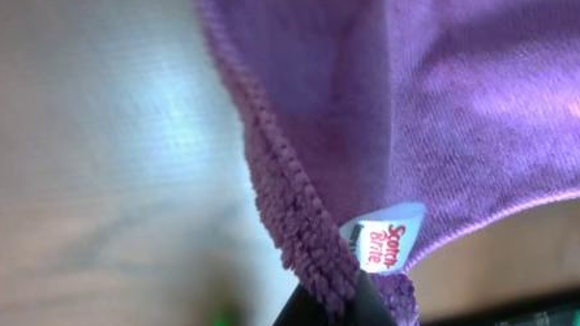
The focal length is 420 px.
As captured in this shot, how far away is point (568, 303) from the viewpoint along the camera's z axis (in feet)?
1.346

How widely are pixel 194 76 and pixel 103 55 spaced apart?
1.92 inches

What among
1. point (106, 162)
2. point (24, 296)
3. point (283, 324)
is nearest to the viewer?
point (283, 324)

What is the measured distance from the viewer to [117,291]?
1.124 ft

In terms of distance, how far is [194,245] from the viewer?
12.83 inches

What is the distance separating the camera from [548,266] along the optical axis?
39.1 cm

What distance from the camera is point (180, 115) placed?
264mm

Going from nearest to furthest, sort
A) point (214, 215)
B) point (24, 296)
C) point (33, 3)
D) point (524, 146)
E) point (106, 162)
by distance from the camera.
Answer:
point (524, 146)
point (33, 3)
point (106, 162)
point (214, 215)
point (24, 296)

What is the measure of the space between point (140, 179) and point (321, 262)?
0.755 ft

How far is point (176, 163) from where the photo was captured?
0.283m

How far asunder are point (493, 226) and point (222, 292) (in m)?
0.234

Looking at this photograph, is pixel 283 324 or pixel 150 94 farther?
pixel 150 94

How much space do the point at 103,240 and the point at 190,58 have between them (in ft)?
0.498

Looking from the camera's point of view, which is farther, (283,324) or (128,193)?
(128,193)

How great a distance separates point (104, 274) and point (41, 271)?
1.65 inches

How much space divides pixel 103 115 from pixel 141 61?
4.2 centimetres

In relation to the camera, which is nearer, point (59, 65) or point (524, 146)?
point (524, 146)

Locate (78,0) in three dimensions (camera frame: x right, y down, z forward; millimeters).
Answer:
(-107, -83, 222)

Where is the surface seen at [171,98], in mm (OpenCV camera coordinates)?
(-70, -39, 257)

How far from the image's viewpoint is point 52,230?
11.95 inches

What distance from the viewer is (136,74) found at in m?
0.247

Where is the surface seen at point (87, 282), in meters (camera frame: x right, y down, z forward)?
(-0.149, 0.088, 0.334)

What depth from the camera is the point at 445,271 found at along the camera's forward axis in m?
0.377
